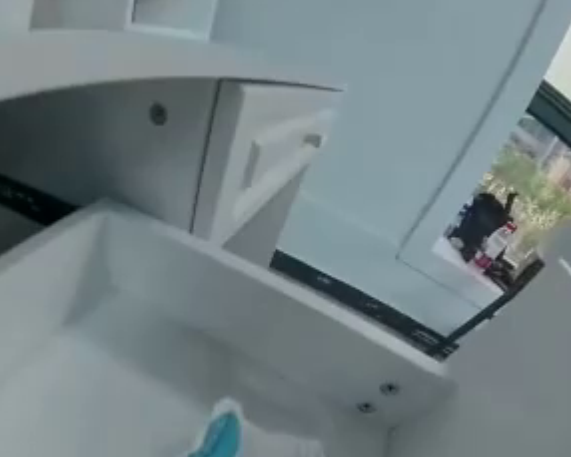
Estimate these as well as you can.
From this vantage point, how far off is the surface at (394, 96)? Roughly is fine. Approximately 98 centimeters.
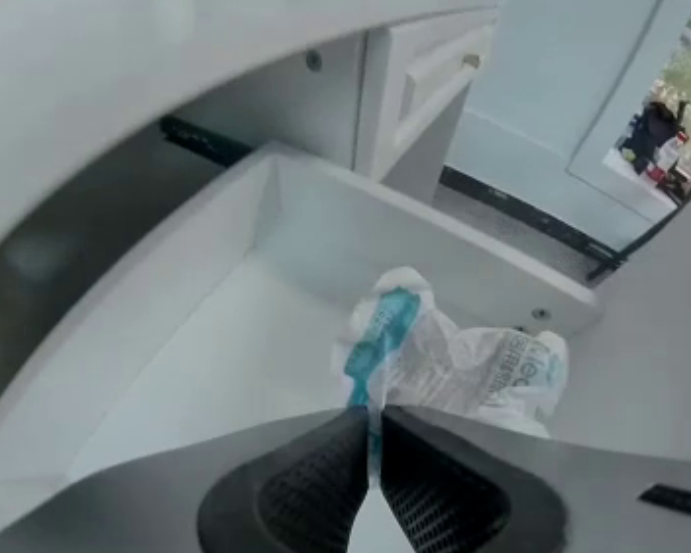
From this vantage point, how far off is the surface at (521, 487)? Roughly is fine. Approximately 6 centimeters.
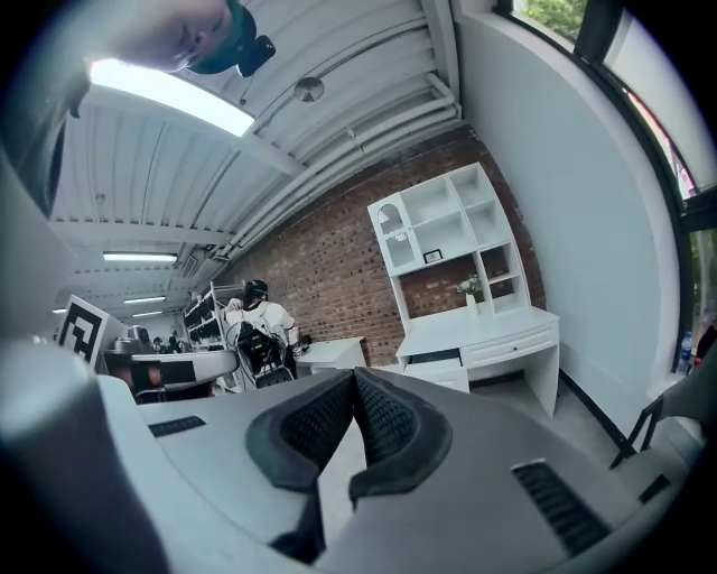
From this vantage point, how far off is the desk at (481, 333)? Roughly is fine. Approximately 87 centimeters.
